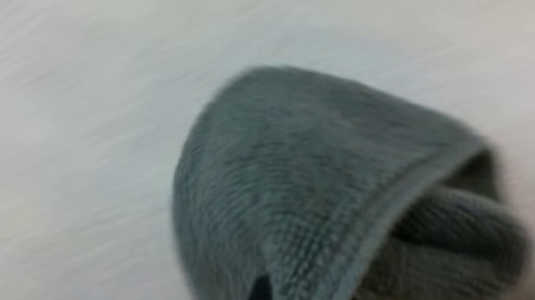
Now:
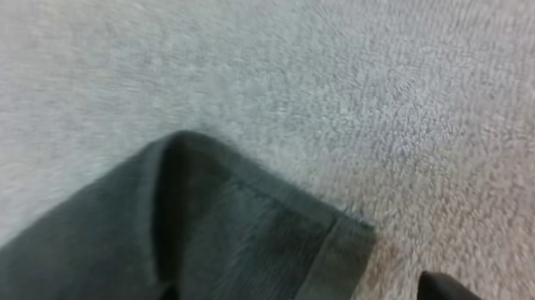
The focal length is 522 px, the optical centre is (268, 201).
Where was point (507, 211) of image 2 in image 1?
out of view
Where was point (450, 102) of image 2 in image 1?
out of view
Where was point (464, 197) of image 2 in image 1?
out of view
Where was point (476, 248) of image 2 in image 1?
out of view
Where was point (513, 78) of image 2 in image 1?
out of view
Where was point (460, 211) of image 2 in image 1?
out of view
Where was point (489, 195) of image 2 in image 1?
out of view
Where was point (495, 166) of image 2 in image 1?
out of view
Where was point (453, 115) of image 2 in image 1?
out of view
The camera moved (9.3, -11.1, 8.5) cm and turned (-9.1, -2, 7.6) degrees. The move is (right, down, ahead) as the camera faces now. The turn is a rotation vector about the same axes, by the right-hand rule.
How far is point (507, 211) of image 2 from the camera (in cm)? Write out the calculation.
In image 1: out of view, so can't triangulate
Depth ≈ 18.3 cm
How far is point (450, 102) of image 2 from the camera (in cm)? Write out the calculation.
In image 1: out of view, so can't triangulate
Depth ≈ 19.3 cm
